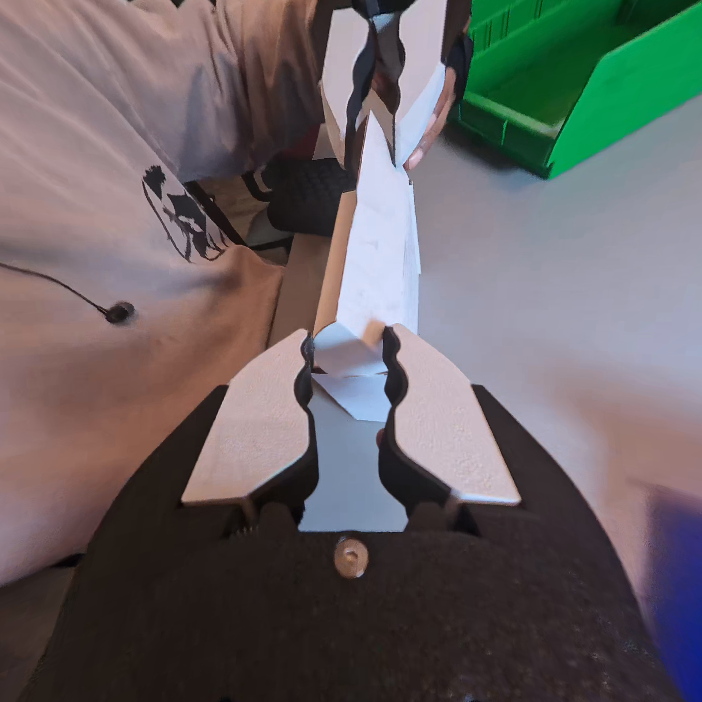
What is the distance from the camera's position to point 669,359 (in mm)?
209

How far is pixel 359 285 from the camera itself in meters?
0.136

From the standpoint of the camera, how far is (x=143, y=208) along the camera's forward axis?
27.8 cm

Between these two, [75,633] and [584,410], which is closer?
[75,633]

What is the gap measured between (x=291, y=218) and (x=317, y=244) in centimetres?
5.6

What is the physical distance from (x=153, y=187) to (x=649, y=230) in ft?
1.533

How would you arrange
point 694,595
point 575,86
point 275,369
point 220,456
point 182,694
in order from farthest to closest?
point 575,86, point 694,595, point 275,369, point 220,456, point 182,694

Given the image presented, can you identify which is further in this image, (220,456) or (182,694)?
(220,456)

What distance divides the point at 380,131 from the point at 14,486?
0.305 metres

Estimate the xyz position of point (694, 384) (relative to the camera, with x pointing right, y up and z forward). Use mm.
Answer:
(231, -23, 198)

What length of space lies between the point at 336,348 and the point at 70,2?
0.404 metres

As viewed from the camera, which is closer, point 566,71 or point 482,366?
point 482,366

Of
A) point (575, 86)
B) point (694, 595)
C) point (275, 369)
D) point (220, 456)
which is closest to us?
point (220, 456)

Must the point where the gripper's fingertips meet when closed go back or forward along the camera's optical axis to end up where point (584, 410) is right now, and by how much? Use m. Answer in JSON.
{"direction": "forward", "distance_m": 0.065}

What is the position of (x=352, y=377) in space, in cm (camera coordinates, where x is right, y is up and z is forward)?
(0.1, -1.4, 16.0)

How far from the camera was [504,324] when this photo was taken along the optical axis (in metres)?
0.254

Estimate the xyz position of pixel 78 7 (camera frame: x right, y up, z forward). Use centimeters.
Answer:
(-24.1, 30.4, 26.0)

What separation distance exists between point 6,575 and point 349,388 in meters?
0.233

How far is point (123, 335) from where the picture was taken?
24.0 cm

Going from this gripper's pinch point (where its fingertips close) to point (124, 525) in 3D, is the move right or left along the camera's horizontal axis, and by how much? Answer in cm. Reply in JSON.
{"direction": "left", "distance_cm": 4.4}

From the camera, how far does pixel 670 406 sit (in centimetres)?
19.7

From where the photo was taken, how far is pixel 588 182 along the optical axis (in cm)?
29.6

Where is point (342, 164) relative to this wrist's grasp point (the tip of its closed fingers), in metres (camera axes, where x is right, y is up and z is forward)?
(-0.005, 0.117, 0.053)

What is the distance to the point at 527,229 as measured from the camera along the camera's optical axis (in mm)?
291

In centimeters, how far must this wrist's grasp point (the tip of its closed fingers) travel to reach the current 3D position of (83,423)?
20.3

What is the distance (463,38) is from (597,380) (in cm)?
24.7

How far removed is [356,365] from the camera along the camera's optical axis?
0.148 metres
